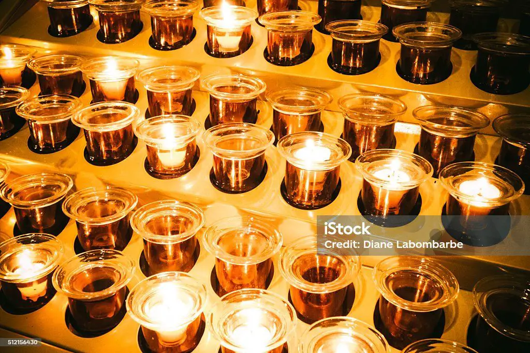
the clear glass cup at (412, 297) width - 0.08 metres.
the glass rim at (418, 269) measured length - 0.07 metres.
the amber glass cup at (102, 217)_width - 0.07 metres.
